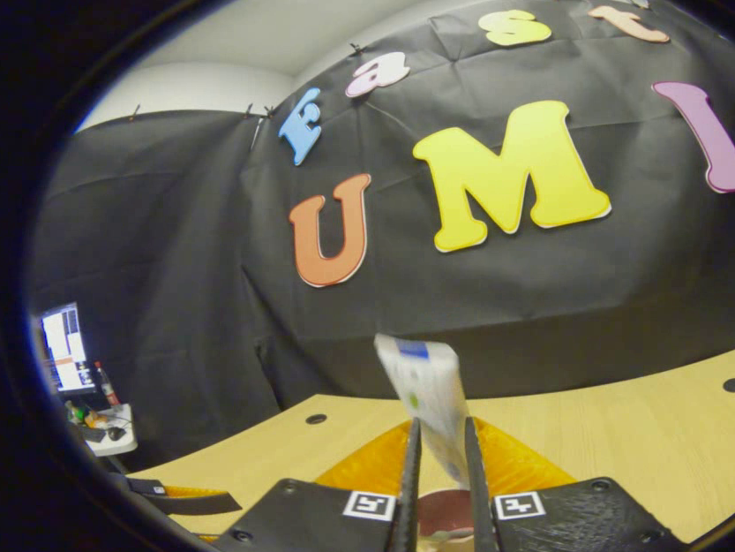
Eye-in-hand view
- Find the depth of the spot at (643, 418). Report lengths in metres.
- The range from the camera to the spot at (643, 418) is 0.193 m.
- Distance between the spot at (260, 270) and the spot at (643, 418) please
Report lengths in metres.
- The distance separating the spot at (260, 270) and the spot at (643, 418) is roughly 1.077 m.
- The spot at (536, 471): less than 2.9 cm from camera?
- no
